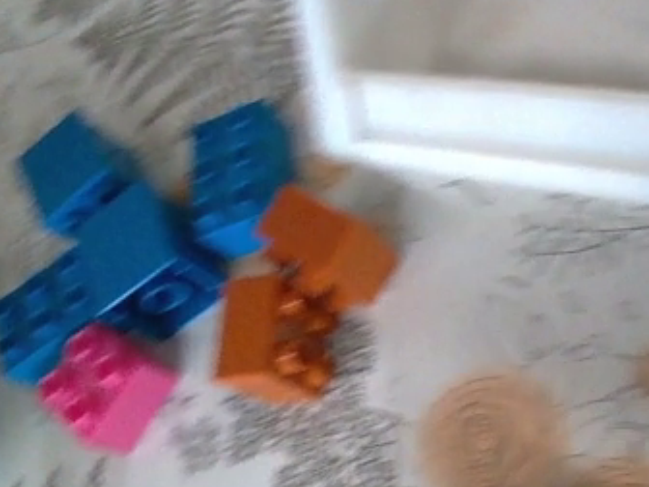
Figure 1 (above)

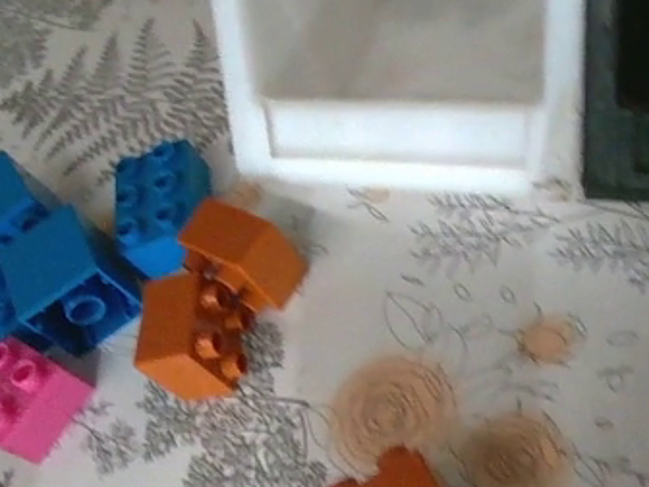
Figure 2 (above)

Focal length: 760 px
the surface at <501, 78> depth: 0.29 meters
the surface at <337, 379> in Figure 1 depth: 0.24 meters
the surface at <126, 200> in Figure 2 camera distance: 0.30 meters
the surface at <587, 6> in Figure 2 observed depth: 0.20 meters
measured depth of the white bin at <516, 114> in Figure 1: 0.20 meters
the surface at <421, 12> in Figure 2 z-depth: 0.33 meters
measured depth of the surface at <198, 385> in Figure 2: 0.25 meters
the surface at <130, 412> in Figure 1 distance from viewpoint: 0.26 meters
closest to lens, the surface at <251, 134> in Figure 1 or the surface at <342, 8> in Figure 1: the surface at <342, 8> in Figure 1
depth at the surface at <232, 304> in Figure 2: 0.26 meters
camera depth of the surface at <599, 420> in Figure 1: 0.19 meters
